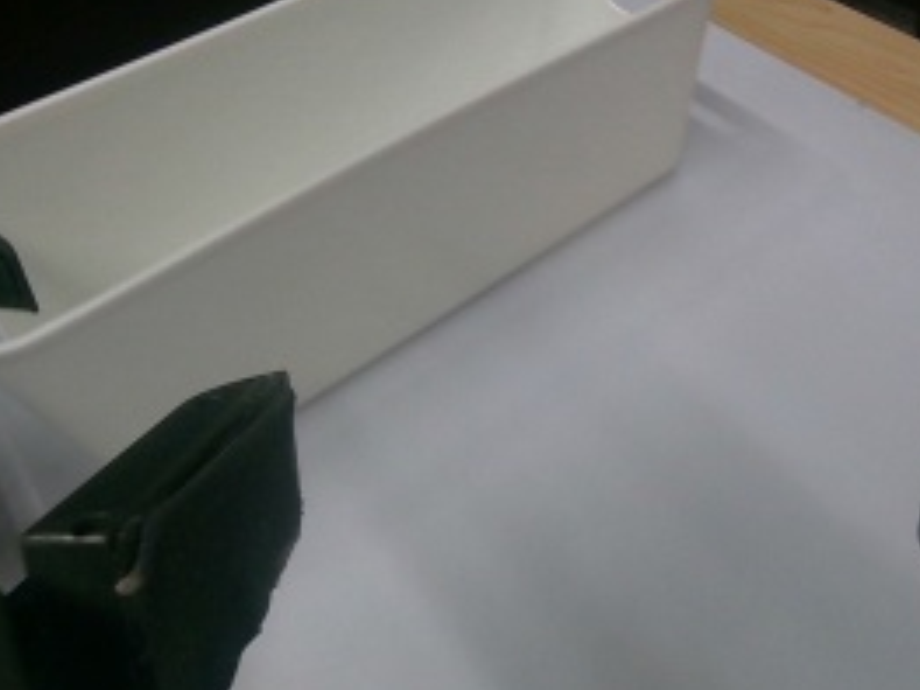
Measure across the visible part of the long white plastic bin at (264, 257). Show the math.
True size ~ 12.7 cm
Edge pixels: (266, 8), (405, 338)
Size in the image = sqrt((405 - 266)**2 + (338 - 8)**2) = 358 px
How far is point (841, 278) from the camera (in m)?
0.307
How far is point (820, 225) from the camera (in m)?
0.325
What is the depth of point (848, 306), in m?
0.299
